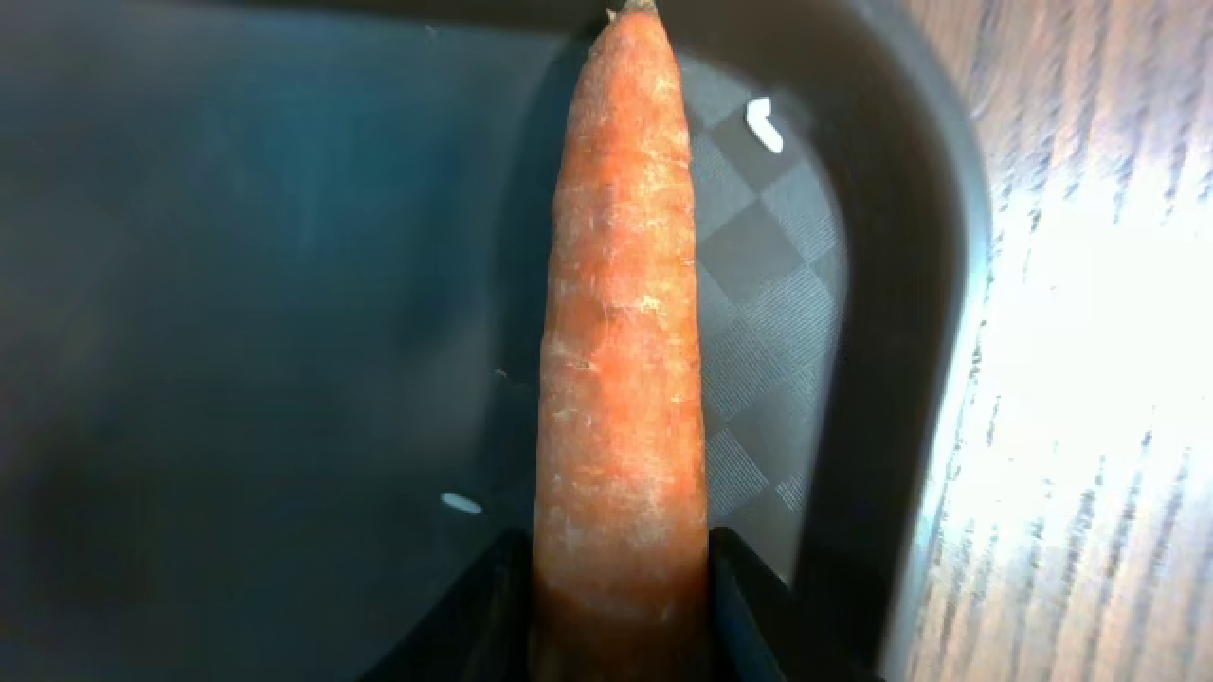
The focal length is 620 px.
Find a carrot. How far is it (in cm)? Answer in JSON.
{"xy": [620, 501], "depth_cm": 7.6}
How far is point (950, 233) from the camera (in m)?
0.08
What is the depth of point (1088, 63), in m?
0.09
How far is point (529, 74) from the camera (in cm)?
9.3
